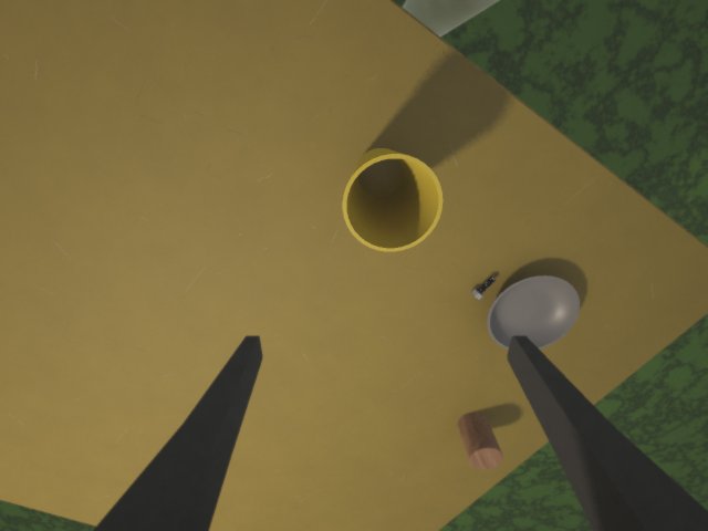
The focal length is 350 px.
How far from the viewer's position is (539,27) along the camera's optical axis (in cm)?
94.3

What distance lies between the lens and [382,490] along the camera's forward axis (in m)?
0.585

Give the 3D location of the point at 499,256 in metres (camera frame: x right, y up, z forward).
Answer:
(0.165, 0.011, 0.398)

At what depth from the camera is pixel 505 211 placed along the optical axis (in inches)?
14.78

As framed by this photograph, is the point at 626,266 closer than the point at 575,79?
Yes

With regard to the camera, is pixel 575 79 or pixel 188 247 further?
pixel 575 79

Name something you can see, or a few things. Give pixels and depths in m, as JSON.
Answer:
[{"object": "cylinder", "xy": [479, 440], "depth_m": 0.466}, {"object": "bolt", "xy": [482, 288], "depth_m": 0.406}, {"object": "cup", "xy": [392, 200], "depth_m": 0.347}, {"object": "bowl", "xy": [533, 311], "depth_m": 0.428}]

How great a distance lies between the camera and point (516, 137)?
1.124 feet

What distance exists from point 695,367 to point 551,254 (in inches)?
66.72

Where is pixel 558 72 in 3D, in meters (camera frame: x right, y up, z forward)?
(0.577, 0.546, 0.991)

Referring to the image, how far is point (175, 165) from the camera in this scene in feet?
1.144

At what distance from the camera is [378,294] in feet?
1.372

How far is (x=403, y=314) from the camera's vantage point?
16.98 inches

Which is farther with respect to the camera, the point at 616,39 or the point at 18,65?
the point at 616,39

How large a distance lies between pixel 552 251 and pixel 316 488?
0.513 metres

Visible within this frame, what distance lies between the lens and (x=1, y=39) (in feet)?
0.985

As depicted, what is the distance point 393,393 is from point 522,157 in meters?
0.337

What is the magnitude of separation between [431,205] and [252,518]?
643 millimetres
